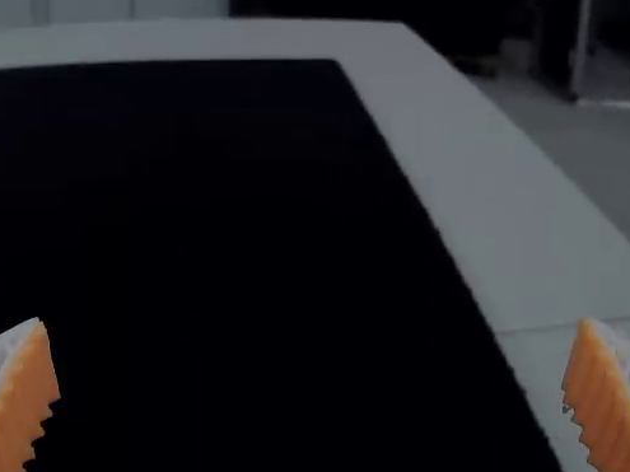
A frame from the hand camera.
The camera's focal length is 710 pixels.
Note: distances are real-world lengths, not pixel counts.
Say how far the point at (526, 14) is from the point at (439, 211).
Roughly 391.9 cm in a straight line.

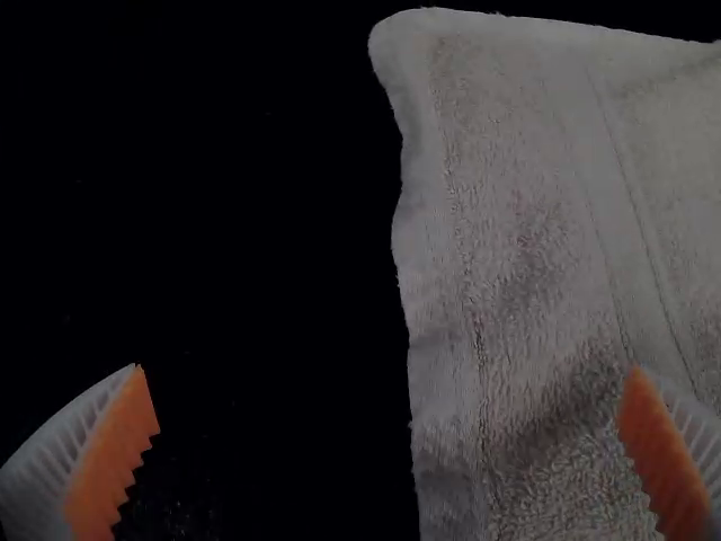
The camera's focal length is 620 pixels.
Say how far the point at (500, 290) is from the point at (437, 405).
Roughly 3.7 cm in a straight line.

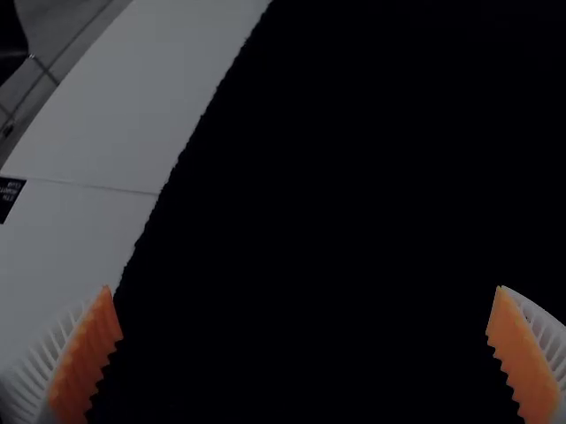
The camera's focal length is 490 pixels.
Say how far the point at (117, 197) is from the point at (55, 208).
Roughly 5.9 cm in a straight line.

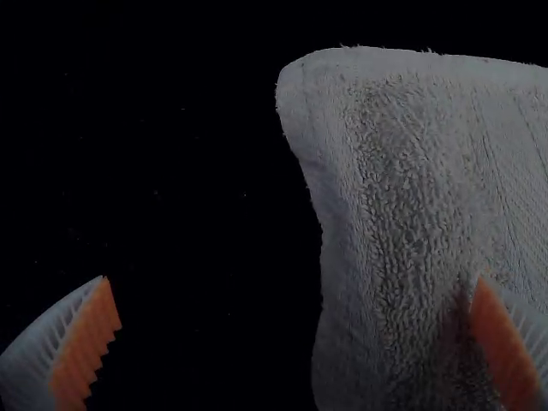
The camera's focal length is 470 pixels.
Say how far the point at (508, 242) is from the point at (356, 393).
Roughly 5.9 cm in a straight line.

